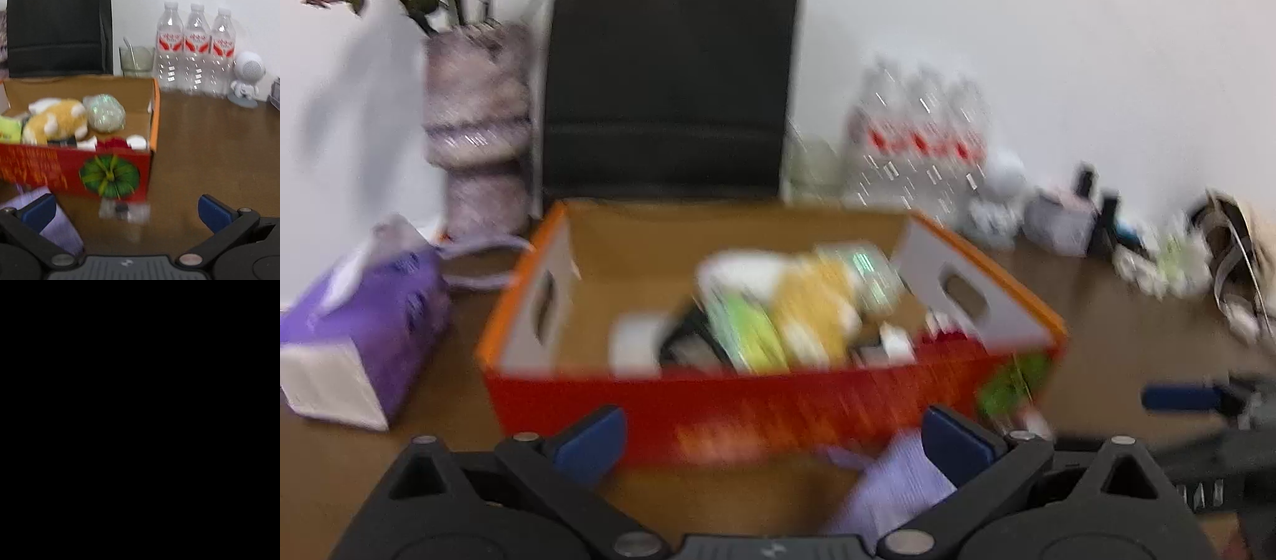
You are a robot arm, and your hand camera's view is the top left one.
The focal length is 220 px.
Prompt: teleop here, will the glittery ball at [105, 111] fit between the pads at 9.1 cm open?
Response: Yep

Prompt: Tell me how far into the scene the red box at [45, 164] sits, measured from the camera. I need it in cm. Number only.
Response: 20.6

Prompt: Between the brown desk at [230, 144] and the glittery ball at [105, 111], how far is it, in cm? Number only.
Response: 20.5

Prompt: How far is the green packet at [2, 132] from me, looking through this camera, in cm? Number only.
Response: 24.5

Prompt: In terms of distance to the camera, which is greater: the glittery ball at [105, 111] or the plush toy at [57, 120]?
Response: glittery ball

